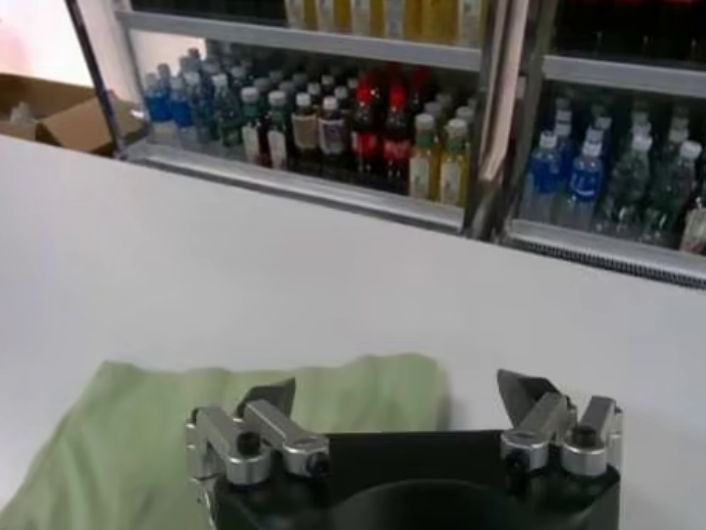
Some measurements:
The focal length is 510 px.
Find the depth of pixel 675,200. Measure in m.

0.911 meters

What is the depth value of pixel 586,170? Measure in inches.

37.4 inches

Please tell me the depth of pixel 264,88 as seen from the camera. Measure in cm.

123.3 centimeters

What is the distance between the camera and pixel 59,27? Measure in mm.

2190 millimeters

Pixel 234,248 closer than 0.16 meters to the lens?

No

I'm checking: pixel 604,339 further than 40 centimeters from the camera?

No

